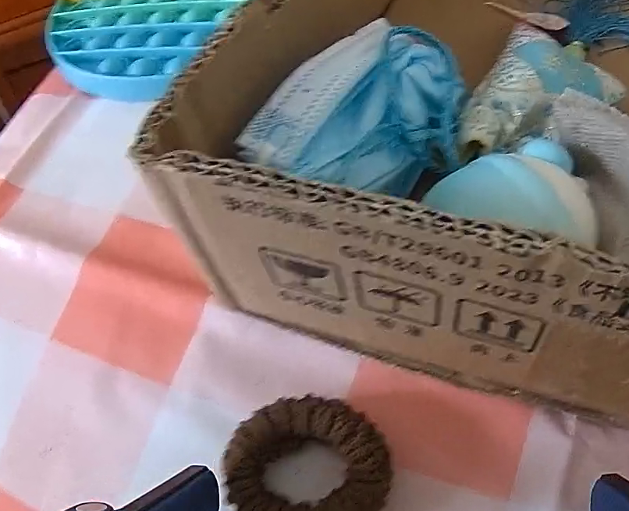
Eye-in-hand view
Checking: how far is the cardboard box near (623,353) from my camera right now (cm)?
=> 11.5 cm.
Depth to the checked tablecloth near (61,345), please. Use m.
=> Its depth is about 0.197 m.
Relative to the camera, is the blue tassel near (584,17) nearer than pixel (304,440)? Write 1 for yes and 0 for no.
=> 0
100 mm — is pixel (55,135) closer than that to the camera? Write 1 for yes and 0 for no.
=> 0
